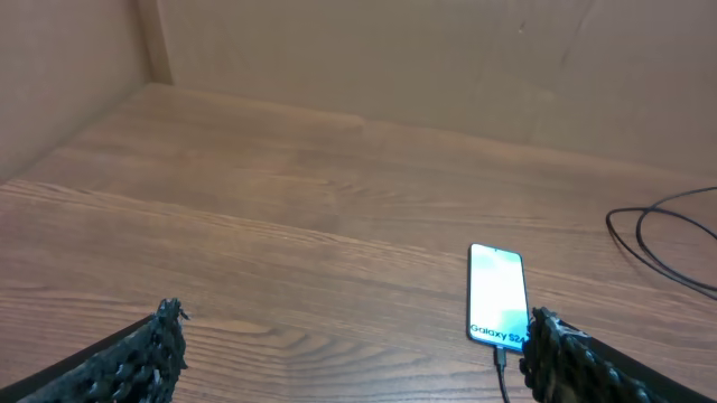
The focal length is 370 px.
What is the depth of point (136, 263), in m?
0.462
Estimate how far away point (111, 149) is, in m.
0.632
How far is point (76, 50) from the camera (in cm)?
64.6
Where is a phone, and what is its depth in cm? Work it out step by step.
Position in the image: (496, 275)
Edge pixels: (468, 297), (527, 297)
Apparent size = 527 - 468 = 59 px
Actual size ≈ 7.9 cm
Depth = focal length · actual size / apparent size = 370 · 7.9 / 59 = 49.5 cm
